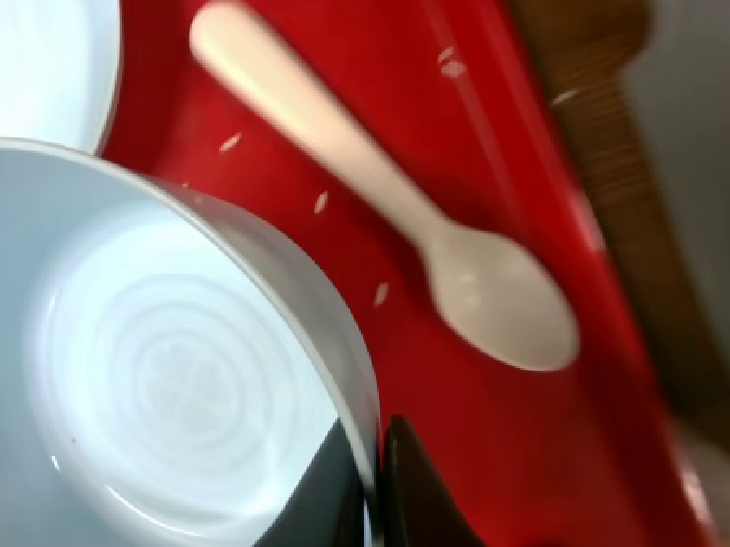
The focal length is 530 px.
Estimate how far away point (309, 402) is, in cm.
14.6
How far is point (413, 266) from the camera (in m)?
0.177
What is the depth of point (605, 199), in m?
0.180
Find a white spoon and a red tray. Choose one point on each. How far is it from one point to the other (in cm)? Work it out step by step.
White spoon: pixel (501, 303), depth ~ 17.3 cm
Red tray: pixel (548, 443), depth ~ 17.9 cm
Gap across the image ~ 5.1 cm
Depth gap = 17.9 - 17.3 = 0.6 cm
Total distance = sqrt(gap across the image**2 + depth gap**2) = sqrt(5.1**2 + 0.6**2) = 5.1 cm
